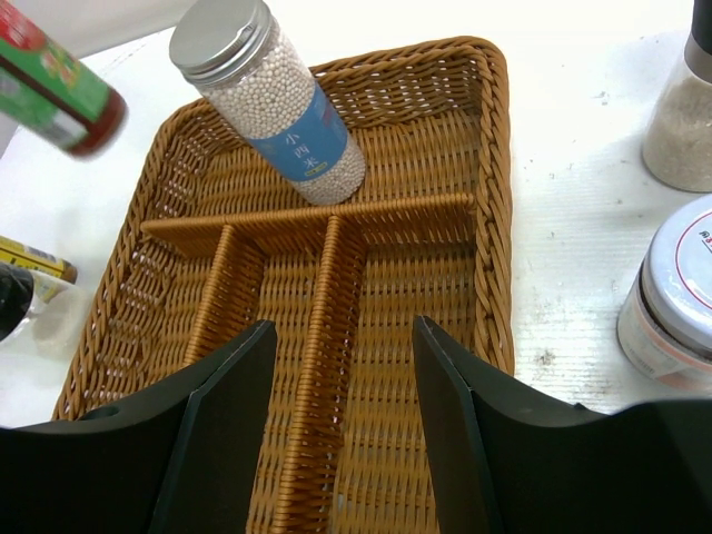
- depth order the surface at (462,162) vs the surface at (269,503) - farther: the surface at (462,162)
- depth order the surface at (50,205) vs the surface at (471,302) - farther: the surface at (50,205)
- range to the surface at (267,483): 27.3 centimeters
